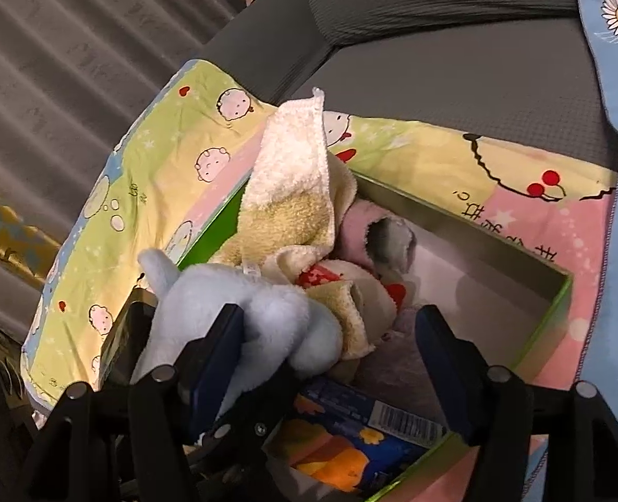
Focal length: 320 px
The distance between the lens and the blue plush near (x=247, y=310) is 114 mm.
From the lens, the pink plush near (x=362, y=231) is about 183 mm away.
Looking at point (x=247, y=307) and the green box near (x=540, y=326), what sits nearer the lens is the green box near (x=540, y=326).
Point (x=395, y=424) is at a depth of 117 mm.
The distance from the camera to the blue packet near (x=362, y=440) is 113 mm.
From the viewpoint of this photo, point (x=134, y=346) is 241 mm away.
